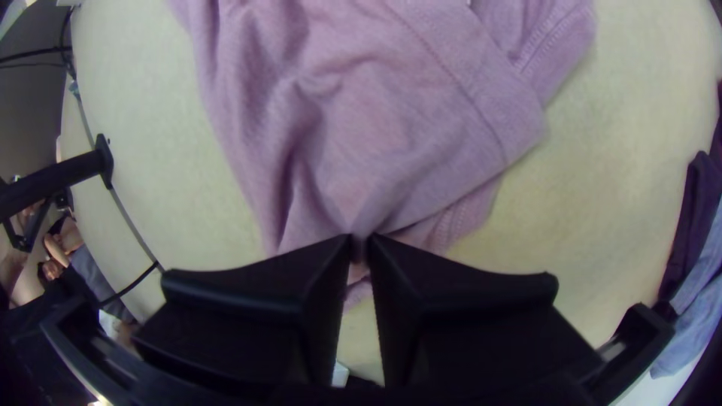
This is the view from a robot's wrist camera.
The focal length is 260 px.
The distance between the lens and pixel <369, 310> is 5.9 inches.
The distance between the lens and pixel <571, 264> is 4.5 inches.
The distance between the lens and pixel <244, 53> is 4.2 inches.
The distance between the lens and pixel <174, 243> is 7.0 inches.
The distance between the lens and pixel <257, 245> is 6.0 inches.
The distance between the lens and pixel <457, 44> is 3.6 inches.
